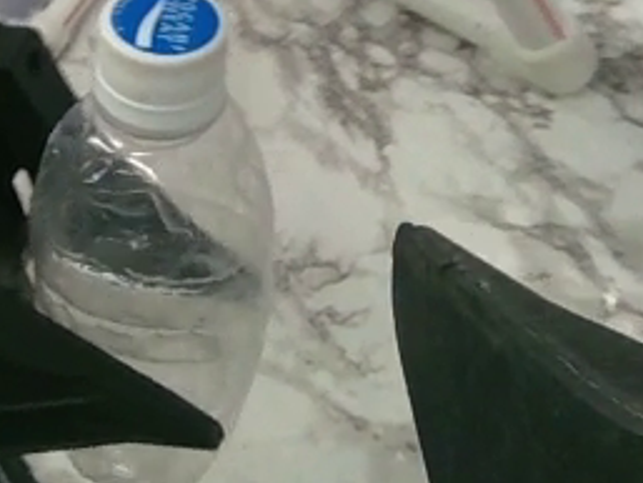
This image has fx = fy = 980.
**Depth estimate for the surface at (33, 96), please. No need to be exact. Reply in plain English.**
Depth: 28 centimetres.

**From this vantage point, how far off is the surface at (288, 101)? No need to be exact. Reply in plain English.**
About 62 centimetres from the camera.

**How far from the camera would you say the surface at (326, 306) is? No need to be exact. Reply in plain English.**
Around 56 centimetres.

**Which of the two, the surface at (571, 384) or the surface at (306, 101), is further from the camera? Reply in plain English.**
Looks like the surface at (306, 101).

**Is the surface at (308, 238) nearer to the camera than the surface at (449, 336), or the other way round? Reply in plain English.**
The surface at (449, 336) is closer to the camera.

